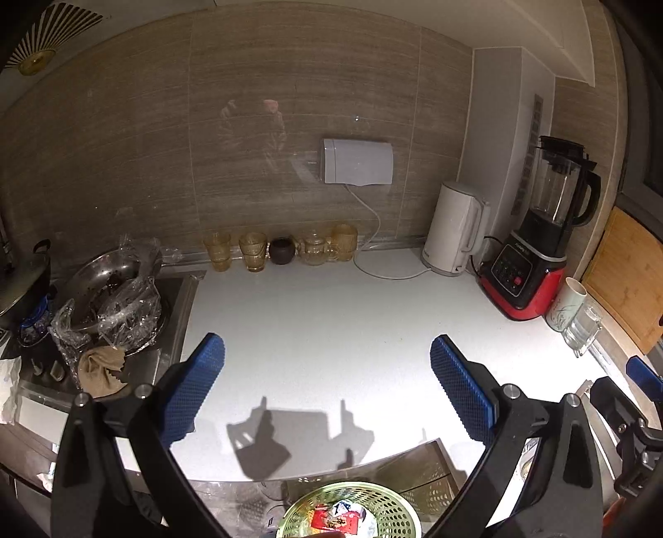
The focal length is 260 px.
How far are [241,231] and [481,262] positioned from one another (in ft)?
2.345

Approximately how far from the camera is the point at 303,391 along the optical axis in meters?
0.378

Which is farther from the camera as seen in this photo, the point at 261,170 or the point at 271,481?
the point at 261,170

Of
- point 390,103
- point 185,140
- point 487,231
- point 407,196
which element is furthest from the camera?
point 407,196

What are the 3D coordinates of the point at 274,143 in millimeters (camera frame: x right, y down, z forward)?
(-127, -304, 556)

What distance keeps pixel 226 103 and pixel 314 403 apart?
25.42 inches

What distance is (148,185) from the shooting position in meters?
0.517

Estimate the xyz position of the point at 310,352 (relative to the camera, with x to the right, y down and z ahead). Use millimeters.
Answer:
(-29, 153, 449)

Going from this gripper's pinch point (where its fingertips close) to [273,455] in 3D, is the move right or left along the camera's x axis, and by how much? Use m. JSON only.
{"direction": "left", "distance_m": 0.074}

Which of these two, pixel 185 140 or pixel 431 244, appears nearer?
pixel 185 140

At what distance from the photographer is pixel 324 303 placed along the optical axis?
566 millimetres

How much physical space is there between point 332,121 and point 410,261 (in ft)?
1.501

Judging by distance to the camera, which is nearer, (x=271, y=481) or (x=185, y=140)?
(x=271, y=481)

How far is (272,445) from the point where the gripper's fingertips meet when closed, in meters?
0.283

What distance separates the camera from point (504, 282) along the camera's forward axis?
1.797 feet

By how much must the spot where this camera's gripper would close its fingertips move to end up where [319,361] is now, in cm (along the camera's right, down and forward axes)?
(-1.2, 13.0, 30.1)

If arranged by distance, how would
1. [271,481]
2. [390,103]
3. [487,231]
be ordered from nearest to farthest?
[271,481] < [390,103] < [487,231]

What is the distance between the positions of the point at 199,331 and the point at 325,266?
0.367 m

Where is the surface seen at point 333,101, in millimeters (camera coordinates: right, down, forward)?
(16, -412, 529)

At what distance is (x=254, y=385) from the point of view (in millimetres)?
379

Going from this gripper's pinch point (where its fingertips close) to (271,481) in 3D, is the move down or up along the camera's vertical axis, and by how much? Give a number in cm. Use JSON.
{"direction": "down", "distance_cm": 24.9}

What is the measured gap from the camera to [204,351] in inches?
3.61

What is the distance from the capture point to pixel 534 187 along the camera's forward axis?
1.547 ft

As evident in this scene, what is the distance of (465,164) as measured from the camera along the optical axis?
677 millimetres

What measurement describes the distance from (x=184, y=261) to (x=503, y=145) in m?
0.955

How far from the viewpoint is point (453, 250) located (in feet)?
2.097

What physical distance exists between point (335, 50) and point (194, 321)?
28.07 inches
